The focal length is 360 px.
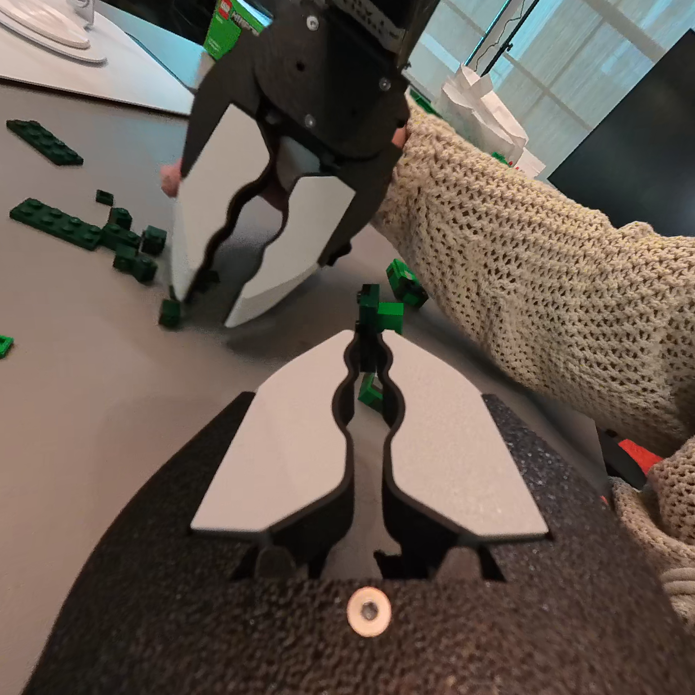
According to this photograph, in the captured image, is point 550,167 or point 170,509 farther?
point 550,167

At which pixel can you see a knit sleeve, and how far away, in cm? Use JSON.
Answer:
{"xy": [541, 278], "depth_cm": 27.1}

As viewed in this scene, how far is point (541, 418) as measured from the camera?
36.2 cm

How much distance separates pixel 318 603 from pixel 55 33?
0.419m

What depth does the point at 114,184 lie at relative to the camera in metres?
0.232

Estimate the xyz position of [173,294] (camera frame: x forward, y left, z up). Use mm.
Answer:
(195, 90, 27)

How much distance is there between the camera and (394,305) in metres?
0.142

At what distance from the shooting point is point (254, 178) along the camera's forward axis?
17.6 cm

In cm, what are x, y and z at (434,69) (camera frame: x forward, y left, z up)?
(381.7, -90.9, 287.1)

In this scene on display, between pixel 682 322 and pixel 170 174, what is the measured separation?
13.10 inches

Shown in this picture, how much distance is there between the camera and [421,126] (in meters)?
0.255

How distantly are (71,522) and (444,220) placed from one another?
0.875 feet

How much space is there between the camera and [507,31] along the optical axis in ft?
11.440

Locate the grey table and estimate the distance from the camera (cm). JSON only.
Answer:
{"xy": [73, 442], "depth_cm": 12.8}

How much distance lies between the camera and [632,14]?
307.9 centimetres

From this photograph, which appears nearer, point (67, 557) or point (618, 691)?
point (618, 691)

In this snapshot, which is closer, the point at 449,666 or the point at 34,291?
the point at 449,666

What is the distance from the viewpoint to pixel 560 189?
2.536 metres

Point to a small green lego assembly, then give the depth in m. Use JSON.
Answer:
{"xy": [379, 314], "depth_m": 0.137}

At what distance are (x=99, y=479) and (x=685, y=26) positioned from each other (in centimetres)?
487.8
